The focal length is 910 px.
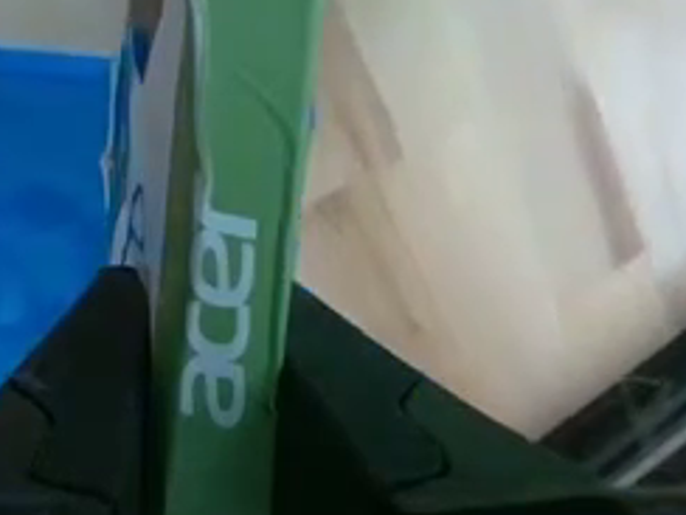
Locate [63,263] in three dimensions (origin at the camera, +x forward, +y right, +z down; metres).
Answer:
(0.271, -0.084, 0.002)

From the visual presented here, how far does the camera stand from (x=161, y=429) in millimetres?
80

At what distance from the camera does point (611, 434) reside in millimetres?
401

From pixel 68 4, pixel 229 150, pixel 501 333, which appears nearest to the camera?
pixel 229 150

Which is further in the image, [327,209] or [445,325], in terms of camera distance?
[445,325]

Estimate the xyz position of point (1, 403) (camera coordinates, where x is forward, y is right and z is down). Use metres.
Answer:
(0.069, -0.026, 0.012)

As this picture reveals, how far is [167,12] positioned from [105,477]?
39 millimetres

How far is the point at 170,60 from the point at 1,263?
20.7cm

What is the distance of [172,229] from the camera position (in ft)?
0.248

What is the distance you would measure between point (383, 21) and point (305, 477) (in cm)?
24.0

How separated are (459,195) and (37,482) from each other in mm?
291

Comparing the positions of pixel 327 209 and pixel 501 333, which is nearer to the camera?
pixel 327 209

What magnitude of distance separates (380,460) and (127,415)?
0.019 m

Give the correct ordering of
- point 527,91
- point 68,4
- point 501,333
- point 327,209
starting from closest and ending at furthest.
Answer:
point 68,4, point 327,209, point 527,91, point 501,333

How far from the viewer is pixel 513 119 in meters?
0.342

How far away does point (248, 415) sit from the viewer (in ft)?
0.266

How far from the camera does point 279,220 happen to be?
0.248 feet

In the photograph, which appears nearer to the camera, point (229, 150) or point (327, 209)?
point (229, 150)

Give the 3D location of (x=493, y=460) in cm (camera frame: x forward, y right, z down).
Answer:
(7.0, 1.0, 1.4)

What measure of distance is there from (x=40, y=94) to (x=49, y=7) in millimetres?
25

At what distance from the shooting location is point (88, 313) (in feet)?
0.291

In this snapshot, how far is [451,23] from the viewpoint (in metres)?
0.315

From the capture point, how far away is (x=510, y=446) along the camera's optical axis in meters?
0.073
